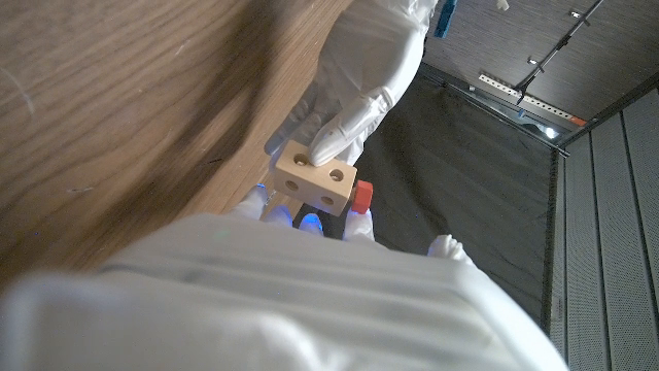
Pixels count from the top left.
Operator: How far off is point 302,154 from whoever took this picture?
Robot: 6.4in.
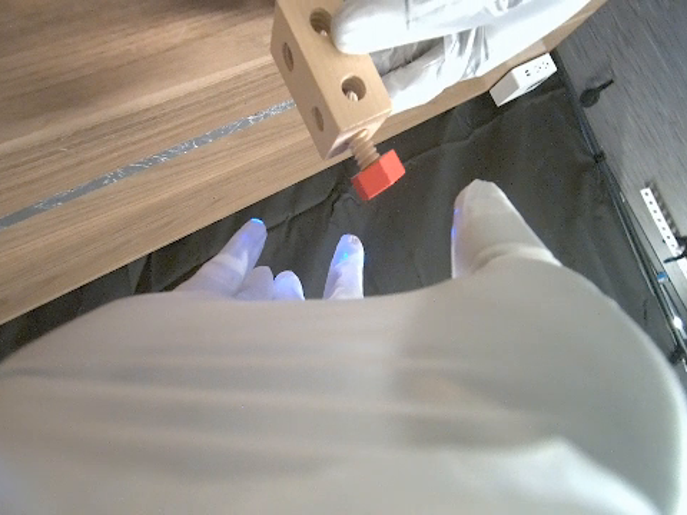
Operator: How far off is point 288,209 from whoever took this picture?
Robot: 23.9in.
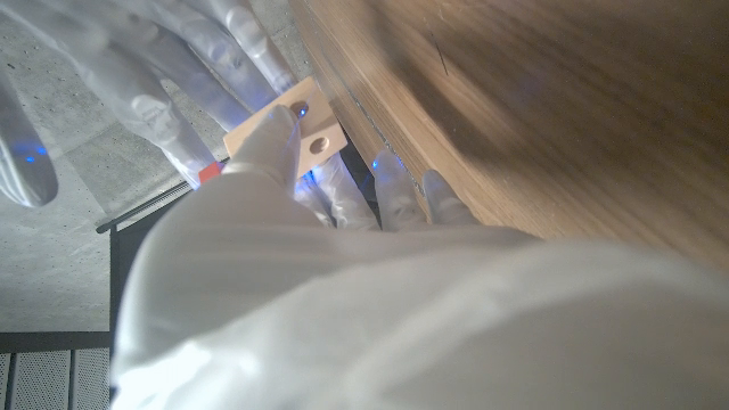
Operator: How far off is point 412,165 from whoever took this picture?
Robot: 12.9in.
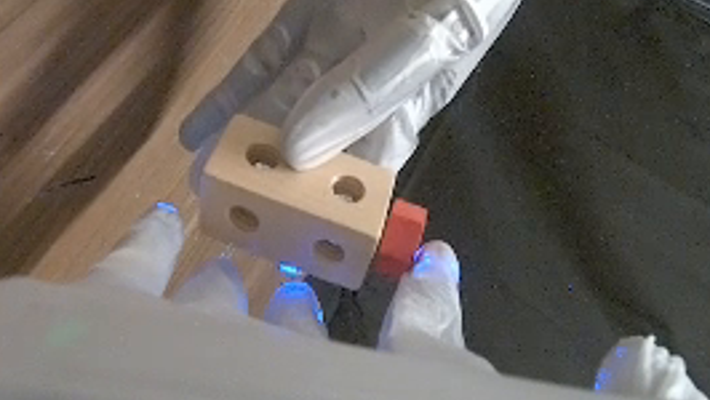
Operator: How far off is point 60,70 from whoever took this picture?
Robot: 9.0in.
